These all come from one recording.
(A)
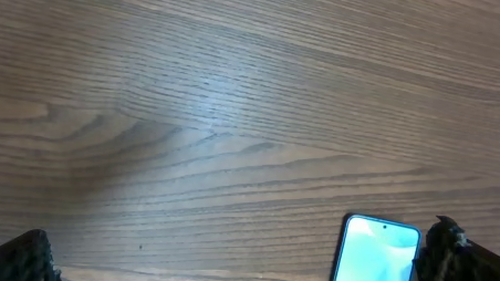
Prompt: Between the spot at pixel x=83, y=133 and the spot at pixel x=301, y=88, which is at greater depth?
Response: The spot at pixel x=301, y=88.

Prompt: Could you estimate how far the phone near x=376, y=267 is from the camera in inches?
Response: 14.6 inches.

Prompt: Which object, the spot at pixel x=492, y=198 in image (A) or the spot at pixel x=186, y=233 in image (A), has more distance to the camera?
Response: The spot at pixel x=492, y=198 in image (A).

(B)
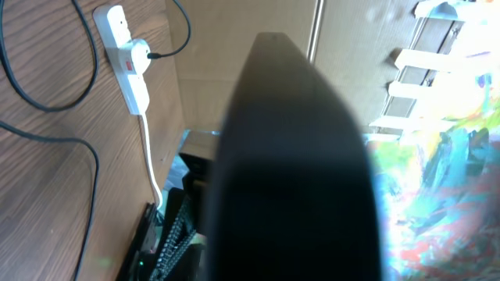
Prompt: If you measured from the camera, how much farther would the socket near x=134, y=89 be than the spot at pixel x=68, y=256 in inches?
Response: 5.0 inches.

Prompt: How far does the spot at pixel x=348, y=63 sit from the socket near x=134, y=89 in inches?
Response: 25.5 inches.

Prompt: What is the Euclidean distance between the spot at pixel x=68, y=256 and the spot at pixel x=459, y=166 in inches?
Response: 55.0 inches.

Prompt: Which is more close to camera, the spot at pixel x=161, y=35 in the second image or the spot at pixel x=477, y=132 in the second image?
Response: The spot at pixel x=161, y=35 in the second image.

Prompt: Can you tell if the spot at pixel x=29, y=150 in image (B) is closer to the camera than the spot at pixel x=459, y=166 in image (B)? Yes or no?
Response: Yes.

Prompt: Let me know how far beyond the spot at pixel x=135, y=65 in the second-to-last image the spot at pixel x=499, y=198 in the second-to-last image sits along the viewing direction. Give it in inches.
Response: 6.2 inches.

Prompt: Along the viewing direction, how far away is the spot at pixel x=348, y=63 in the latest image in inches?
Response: 32.1 inches.

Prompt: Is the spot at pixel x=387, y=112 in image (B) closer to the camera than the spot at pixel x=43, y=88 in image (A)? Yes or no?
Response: No.

